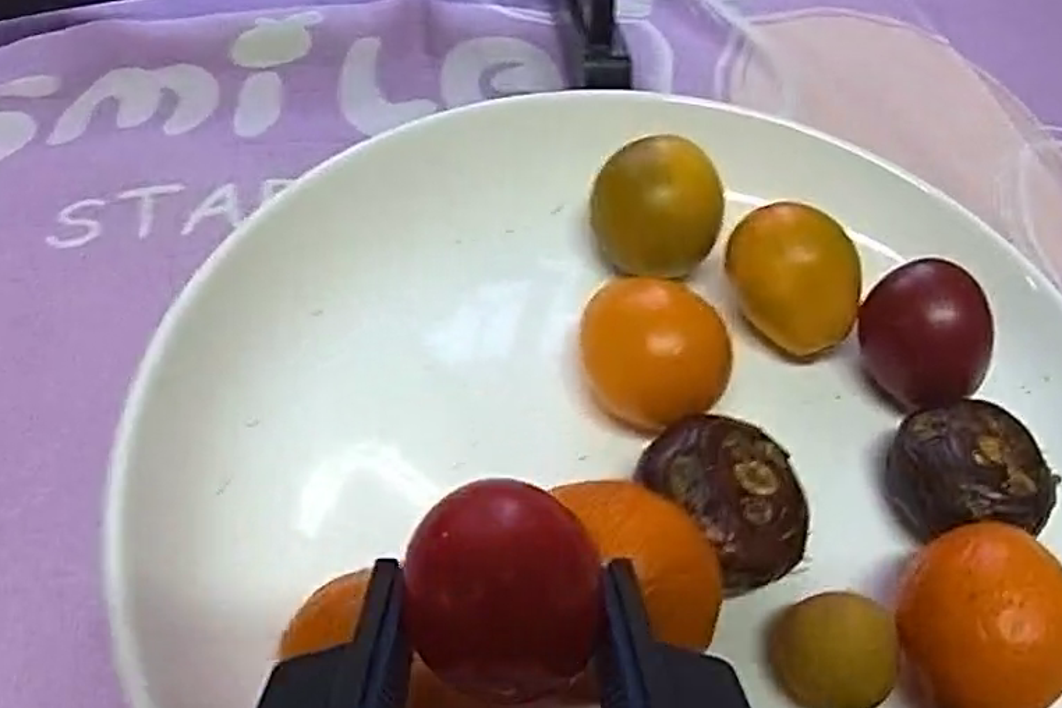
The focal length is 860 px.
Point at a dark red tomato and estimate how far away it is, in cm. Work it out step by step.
Position in the image: (499, 569)
Opposite edges: (405, 595), (599, 587)
Apparent size = √((599 - 405)² + (595 - 587)²) = 194 px
Physical size ≈ 2.6 cm
Depth = focal length × physical size / apparent size = 860 × 2.6 / 194 = 11.5 cm
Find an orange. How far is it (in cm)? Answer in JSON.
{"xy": [987, 601], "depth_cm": 14.3}
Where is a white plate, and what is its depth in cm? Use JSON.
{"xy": [375, 349], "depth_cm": 21.9}
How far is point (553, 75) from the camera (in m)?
0.301
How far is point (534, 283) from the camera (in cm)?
23.6
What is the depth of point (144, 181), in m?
0.256
